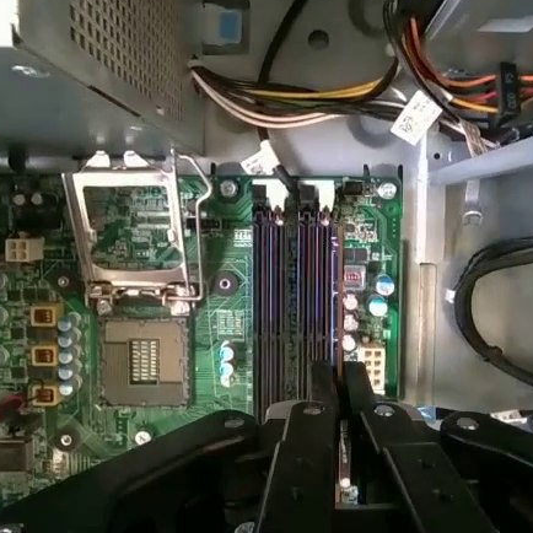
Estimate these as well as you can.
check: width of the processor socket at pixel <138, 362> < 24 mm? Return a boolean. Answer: False
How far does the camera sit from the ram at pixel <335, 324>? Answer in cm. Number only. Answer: 21.9
